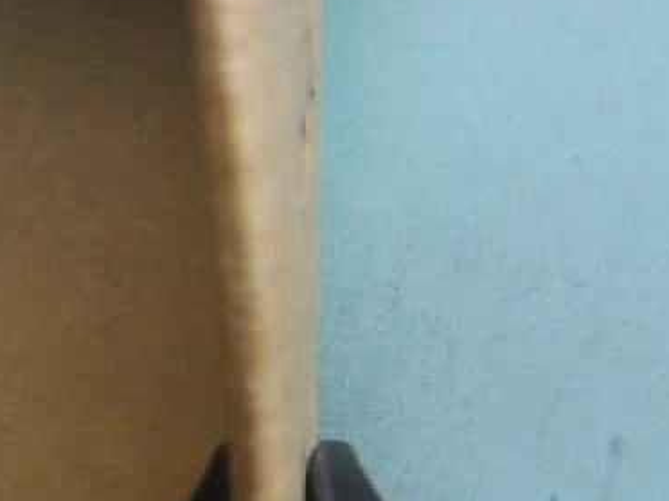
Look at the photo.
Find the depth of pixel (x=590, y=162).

approx. 0.460 metres

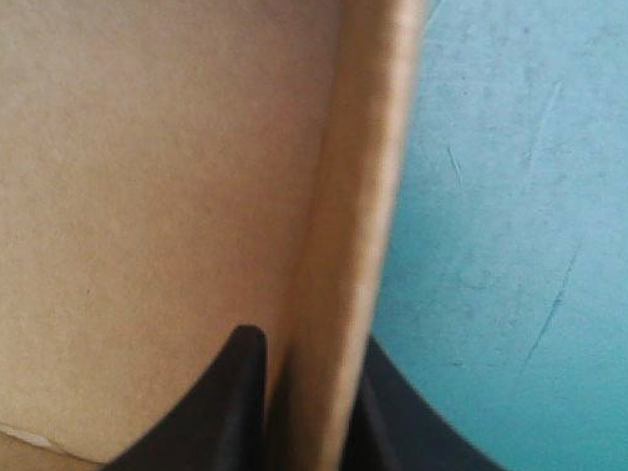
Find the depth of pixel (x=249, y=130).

approx. 0.172 metres

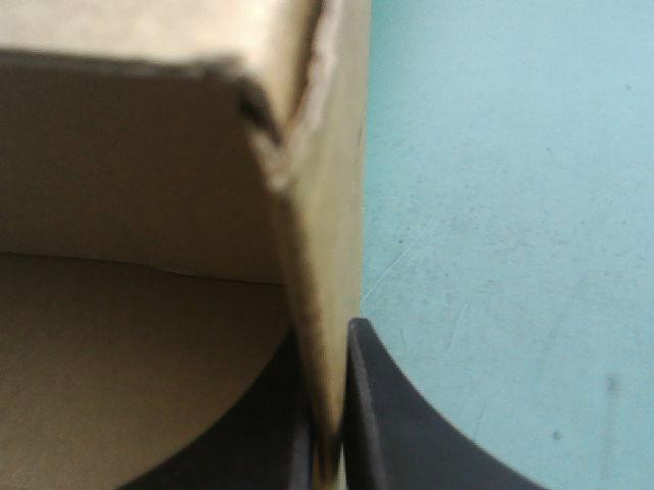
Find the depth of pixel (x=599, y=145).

approx. 0.319 metres

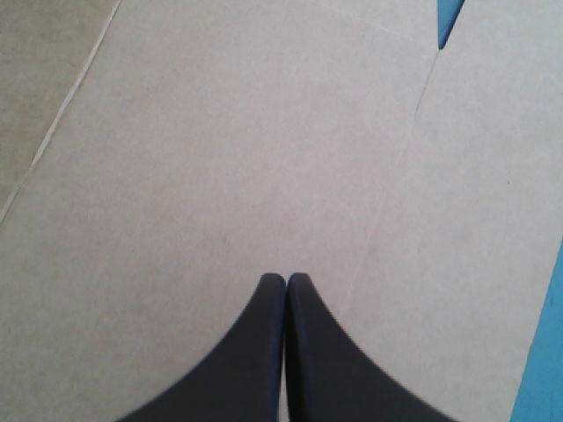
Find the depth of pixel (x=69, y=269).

approx. 0.229 metres

